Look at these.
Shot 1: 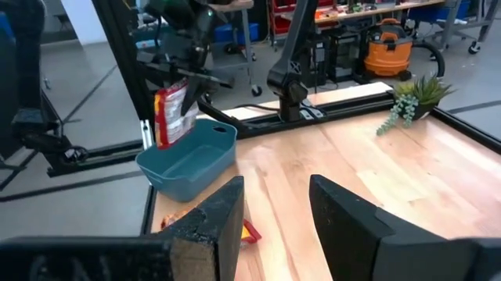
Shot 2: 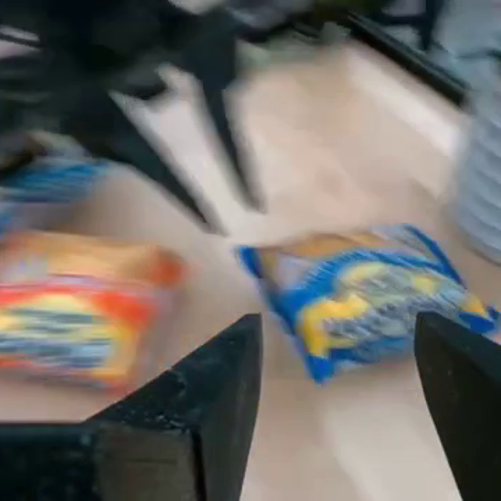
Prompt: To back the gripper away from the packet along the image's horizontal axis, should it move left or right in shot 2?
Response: Left

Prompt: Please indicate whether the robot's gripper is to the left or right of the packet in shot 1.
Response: Right

